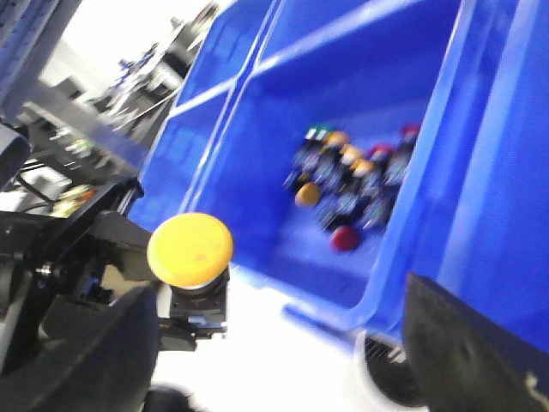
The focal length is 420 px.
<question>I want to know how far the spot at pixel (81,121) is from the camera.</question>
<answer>0.993 m</answer>
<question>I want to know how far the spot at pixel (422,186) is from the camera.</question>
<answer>0.302 m</answer>
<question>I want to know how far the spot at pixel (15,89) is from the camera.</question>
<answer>0.874 m</answer>
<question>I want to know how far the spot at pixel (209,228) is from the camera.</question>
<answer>0.196 m</answer>
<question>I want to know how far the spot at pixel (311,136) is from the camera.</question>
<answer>0.706 m</answer>
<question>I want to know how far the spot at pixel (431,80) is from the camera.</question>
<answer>0.516 m</answer>
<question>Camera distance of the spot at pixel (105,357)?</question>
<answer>0.084 m</answer>
